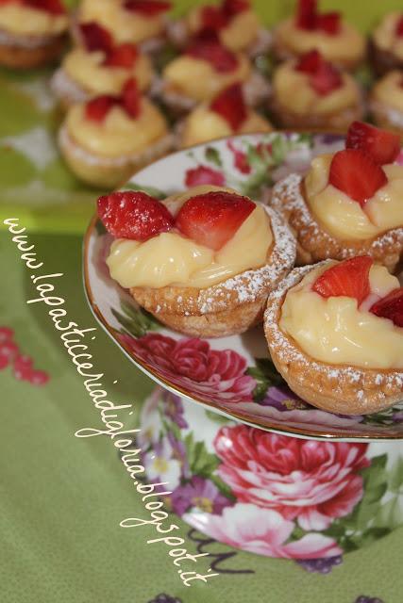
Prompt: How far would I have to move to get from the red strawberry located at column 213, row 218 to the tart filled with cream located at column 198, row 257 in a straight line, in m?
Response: 0.014 m

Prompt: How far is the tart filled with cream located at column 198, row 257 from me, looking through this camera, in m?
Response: 0.343 m

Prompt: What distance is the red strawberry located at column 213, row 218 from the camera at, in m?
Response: 0.341 m

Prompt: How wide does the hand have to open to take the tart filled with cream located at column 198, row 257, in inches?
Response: 2.5 in

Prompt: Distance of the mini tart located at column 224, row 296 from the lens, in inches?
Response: 13.6 in

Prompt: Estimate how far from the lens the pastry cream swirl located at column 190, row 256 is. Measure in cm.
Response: 34.2 cm

